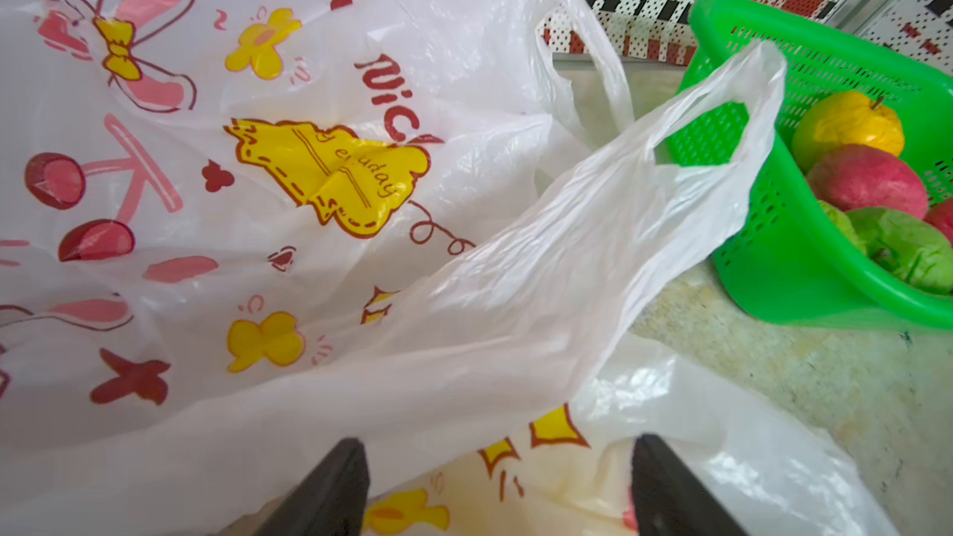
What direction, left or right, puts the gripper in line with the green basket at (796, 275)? The green basket at (796, 275)? right.
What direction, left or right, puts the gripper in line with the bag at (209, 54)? The bag at (209, 54)? left.
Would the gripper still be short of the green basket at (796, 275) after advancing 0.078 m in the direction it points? Yep.
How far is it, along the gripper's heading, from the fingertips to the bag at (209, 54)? 125 mm more.
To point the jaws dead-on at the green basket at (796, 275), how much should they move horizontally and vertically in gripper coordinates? The gripper should go 174 mm to the right and 40 mm down.
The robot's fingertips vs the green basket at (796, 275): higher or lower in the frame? In the frame, the robot's fingertips appear lower than the green basket at (796, 275).
